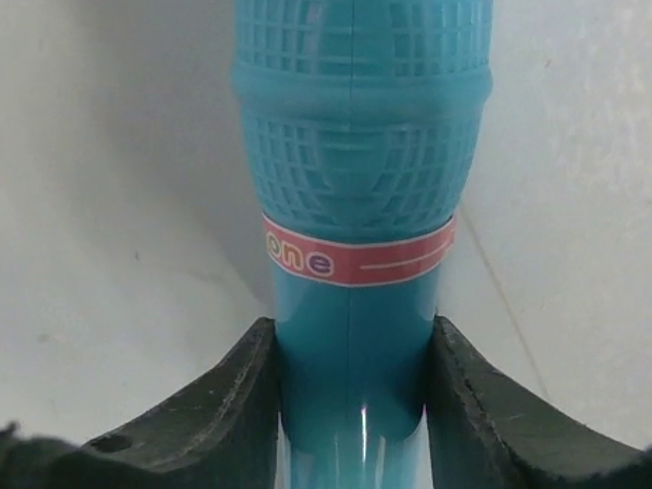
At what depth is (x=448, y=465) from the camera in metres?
0.105

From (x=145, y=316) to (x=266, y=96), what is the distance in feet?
0.299

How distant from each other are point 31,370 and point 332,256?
120 mm

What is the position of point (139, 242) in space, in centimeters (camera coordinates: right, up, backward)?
(-4.8, 0.0, -15.8)

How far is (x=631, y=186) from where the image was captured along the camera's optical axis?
0.435ft

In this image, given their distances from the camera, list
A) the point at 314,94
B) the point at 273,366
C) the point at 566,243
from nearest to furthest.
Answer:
the point at 314,94 → the point at 273,366 → the point at 566,243

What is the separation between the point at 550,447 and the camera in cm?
7.1

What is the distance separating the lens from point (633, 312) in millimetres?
144

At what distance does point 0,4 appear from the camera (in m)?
0.141

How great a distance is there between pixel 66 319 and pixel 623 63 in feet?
0.504

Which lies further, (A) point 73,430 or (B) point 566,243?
(A) point 73,430

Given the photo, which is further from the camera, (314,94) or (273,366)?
(273,366)

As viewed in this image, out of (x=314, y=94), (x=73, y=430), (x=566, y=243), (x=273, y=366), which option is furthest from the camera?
(x=73, y=430)

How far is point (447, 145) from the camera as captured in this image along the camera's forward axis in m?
0.099

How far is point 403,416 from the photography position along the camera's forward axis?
0.125m

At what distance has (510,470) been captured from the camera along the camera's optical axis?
0.212 feet

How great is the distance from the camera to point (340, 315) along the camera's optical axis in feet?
0.362

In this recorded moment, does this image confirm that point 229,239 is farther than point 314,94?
Yes

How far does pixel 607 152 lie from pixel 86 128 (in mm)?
121

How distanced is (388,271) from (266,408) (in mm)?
32

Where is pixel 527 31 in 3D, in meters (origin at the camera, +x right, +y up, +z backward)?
(0.042, 0.044, -0.125)

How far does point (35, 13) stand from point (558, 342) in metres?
0.146

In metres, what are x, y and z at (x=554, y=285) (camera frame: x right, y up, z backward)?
(0.056, -0.010, -0.144)
